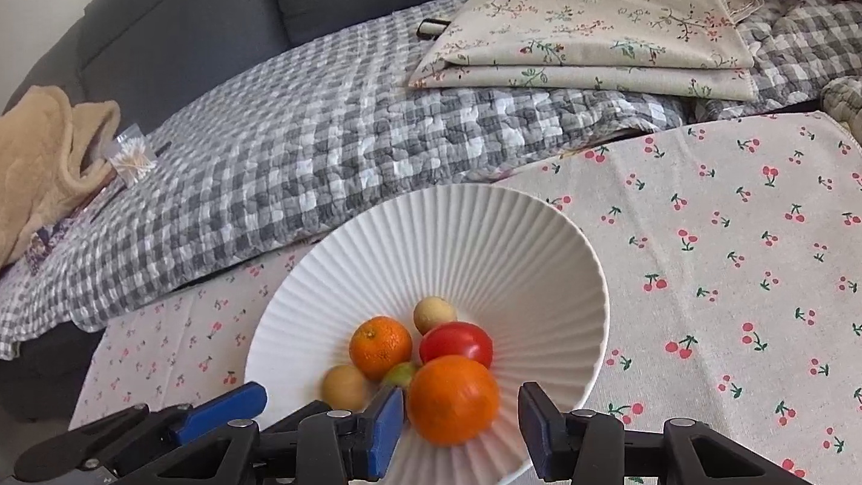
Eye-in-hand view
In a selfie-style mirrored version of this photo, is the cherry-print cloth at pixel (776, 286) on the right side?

no

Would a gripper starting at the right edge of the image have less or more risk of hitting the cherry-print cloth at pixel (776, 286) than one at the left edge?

more

